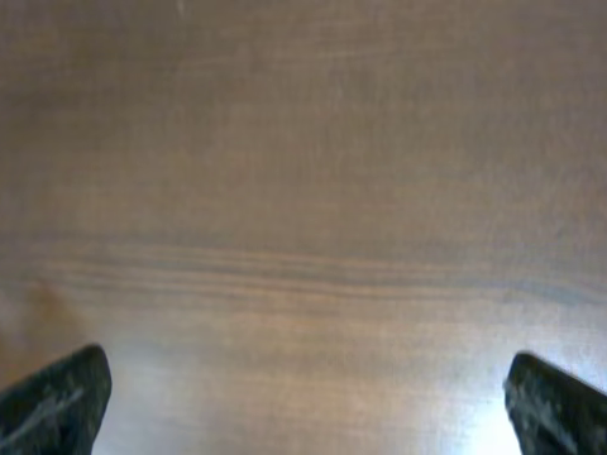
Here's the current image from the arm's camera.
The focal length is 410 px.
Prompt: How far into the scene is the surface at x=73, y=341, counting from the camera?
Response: 348 mm

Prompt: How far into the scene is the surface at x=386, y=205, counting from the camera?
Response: 298 mm

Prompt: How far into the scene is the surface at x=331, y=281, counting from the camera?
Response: 307 mm

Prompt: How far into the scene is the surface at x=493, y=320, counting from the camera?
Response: 288 mm

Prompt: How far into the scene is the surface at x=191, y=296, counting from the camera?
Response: 327 mm

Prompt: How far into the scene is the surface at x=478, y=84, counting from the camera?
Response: 283 mm

